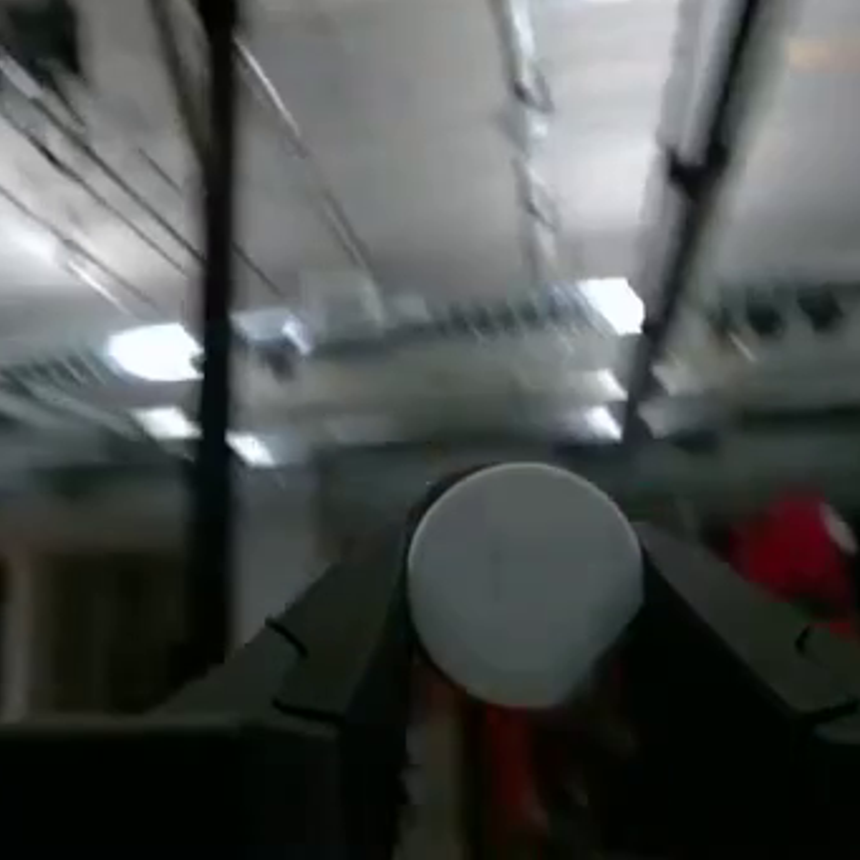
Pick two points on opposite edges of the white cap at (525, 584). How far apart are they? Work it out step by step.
True size ≈ 2.5 cm
Endpoints: (430, 510), (607, 648)
Apparent size = sqrt((607 - 430)^2 + (648 - 510)^2) = 224 px
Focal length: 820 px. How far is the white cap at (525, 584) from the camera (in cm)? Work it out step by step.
Distance = focal length * true size / apparent size = 820 * 2.5 / 224 = 9.2 cm
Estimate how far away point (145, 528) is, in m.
3.67
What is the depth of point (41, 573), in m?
3.64
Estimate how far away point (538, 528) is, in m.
0.09
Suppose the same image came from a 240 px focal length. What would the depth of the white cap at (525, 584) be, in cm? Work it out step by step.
Distance = focal length * true size / apparent size = 240 * 2.5 / 224 = 2.7 cm
